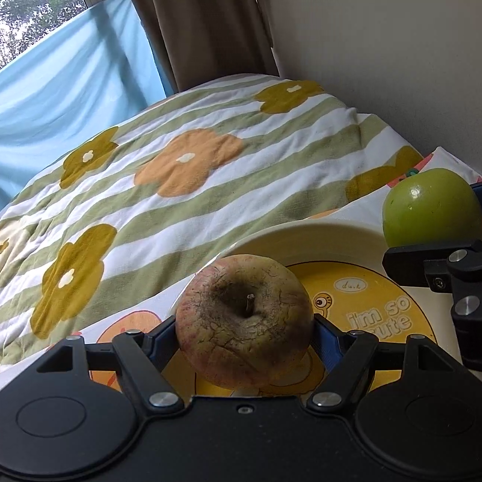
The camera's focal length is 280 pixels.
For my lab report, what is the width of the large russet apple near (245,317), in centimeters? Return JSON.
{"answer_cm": 6.3}
